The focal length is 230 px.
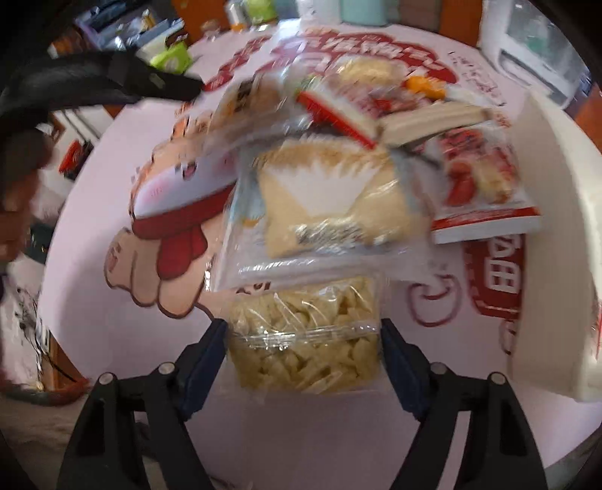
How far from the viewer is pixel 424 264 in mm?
153

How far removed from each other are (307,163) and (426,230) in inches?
4.07

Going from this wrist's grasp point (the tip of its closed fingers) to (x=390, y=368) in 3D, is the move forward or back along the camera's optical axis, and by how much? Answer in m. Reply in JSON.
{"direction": "back", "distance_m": 0.037}

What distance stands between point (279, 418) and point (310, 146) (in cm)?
19.7

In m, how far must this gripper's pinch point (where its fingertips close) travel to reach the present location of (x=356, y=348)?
0.036

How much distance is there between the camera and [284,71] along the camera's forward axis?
173 mm

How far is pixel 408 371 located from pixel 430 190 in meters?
0.155

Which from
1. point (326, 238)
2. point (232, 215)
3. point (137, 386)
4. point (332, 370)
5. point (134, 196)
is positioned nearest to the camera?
point (137, 386)

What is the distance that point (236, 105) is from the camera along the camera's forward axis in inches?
6.77

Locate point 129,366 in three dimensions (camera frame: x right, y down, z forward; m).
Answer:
(-0.168, 0.105, 0.160)

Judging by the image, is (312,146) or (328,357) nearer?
(328,357)

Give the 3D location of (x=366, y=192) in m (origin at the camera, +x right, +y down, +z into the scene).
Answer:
(0.043, -0.045, 0.146)

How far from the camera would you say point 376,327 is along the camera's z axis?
10.7 centimetres

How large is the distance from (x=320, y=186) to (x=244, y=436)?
19.2 cm

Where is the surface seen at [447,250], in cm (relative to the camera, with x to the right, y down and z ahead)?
(11.3, -0.7, 15.3)

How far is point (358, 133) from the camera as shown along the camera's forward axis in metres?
0.152

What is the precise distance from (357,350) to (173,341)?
148mm

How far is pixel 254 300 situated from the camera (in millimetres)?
123

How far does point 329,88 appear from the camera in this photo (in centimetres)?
14.2

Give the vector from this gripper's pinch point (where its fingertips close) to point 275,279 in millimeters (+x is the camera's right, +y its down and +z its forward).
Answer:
(-19, -23, 30)

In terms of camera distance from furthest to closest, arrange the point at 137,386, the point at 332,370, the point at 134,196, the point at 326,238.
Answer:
the point at 134,196 > the point at 326,238 > the point at 332,370 > the point at 137,386

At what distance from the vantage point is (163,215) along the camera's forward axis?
0.656ft

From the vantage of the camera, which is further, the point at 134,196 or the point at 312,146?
the point at 134,196

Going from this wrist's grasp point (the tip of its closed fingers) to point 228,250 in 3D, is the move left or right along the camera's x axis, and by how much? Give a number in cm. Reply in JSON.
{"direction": "left", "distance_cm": 5.8}

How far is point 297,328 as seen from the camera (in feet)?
0.370

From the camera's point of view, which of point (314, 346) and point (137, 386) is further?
point (314, 346)

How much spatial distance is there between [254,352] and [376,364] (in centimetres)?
6.4
